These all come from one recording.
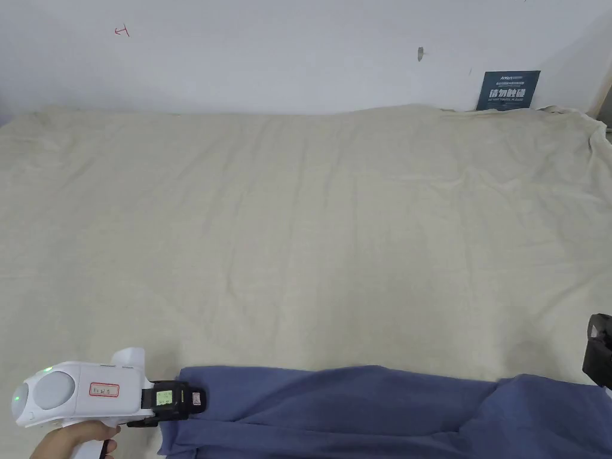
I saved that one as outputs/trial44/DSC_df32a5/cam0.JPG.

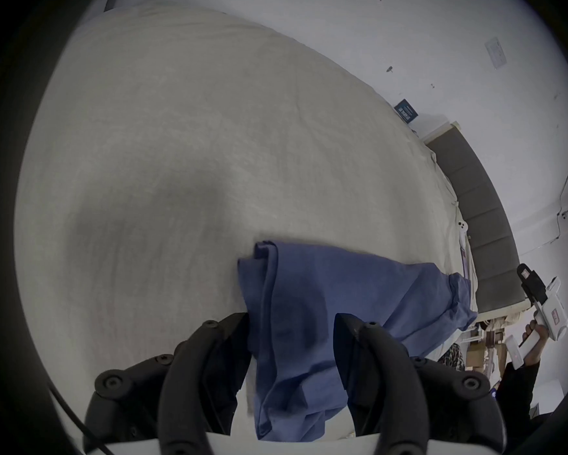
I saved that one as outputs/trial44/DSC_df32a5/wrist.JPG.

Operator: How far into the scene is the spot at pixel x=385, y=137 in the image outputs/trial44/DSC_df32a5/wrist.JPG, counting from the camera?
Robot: roughly 15.9 inches
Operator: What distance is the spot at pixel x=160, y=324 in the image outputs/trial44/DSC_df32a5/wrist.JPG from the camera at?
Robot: roughly 3.2 inches
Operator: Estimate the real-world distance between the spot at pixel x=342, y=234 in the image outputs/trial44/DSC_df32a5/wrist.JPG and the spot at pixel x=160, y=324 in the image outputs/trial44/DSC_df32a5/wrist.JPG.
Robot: roughly 6.7 inches
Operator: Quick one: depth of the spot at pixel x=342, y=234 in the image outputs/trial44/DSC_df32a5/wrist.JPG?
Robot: roughly 7.0 inches
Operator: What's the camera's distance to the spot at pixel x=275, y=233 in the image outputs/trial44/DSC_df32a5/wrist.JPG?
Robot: roughly 5.5 inches
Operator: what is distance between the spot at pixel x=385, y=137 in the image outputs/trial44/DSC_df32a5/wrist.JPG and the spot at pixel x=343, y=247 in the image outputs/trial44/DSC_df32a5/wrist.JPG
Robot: roughly 16.1 inches
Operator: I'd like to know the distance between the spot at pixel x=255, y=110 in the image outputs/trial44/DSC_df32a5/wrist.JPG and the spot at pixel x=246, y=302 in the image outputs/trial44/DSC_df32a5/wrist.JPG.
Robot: roughly 7.6 inches
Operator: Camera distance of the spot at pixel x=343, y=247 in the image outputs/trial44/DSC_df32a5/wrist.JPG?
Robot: roughly 6.8 inches
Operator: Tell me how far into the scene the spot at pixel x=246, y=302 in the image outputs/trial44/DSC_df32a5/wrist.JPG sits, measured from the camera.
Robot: roughly 4.3 inches
